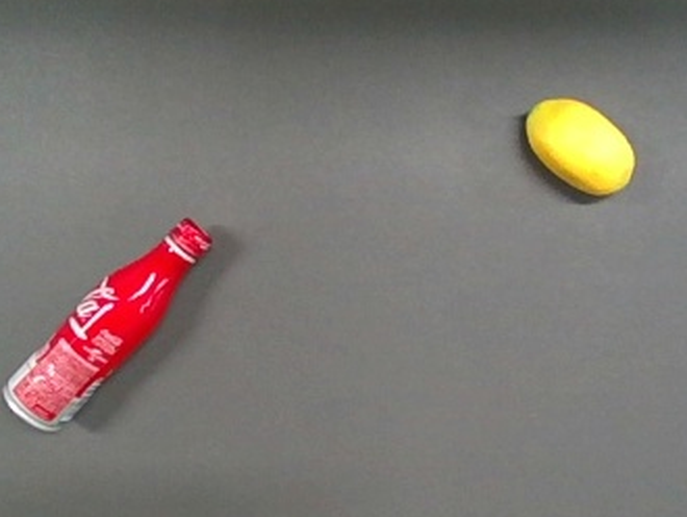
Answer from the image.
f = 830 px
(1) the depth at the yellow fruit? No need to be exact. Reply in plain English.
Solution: The yellow fruit sits about 54 centimetres away.
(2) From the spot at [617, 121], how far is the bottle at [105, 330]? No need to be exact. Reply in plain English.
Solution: It's about 38 centimetres.
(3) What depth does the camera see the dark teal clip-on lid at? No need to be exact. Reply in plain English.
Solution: This image doesn't seem to have a dark teal clip-on lid in it.
